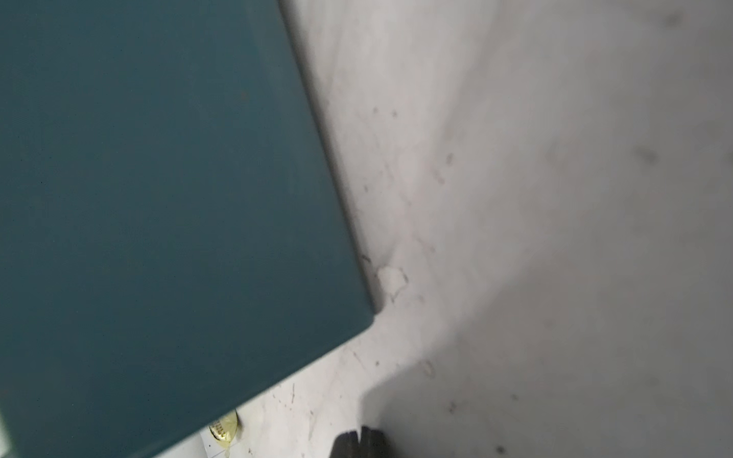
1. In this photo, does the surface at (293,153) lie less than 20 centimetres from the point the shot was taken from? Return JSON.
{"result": true}
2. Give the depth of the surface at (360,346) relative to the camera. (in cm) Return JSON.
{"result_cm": 9.2}
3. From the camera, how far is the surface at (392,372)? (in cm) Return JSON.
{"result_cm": 8.2}
